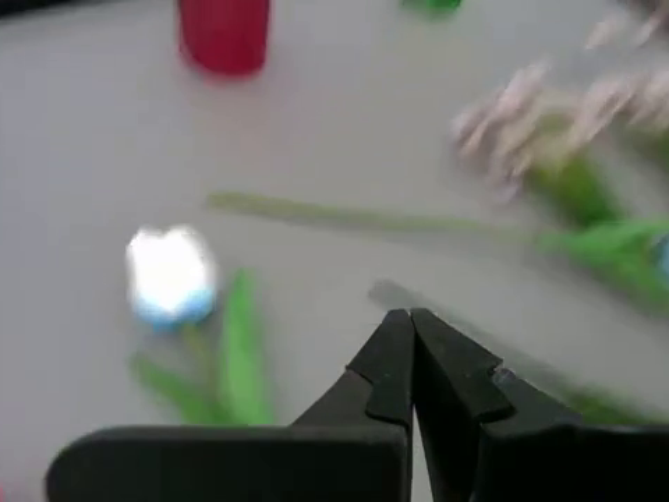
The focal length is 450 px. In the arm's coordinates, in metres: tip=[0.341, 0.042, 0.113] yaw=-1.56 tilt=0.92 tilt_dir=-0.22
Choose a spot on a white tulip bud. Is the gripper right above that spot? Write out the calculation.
White tulip bud: pixel (172, 274)
Spot straight below the gripper: (311, 426)
Error right in the picture ~ -0.071 m
Error up in the picture ~ 0.057 m
Picture right, in the arm's axes = (cos(yaw), sin(yaw)) = (cos(-1.56), sin(-1.56)) = (0.011, -1.000)
Picture up, in the arm's axes = (-sin(yaw), cos(yaw)) = (1.000, 0.011)
Move = error right * picture right + error up * picture up = -0.071 * (0.011, -1.000) + 0.057 * (1.000, 0.011) = (0.056, 0.072) m
Target = tip + move = (0.341, 0.042) + (0.056, 0.072) = (0.397, 0.114) m
Distance to move = sqrt(0.056**2 + 0.072**2) = 0.091 m
Lined up (within 0.02 m)? 0.091 >= 0.02, so no
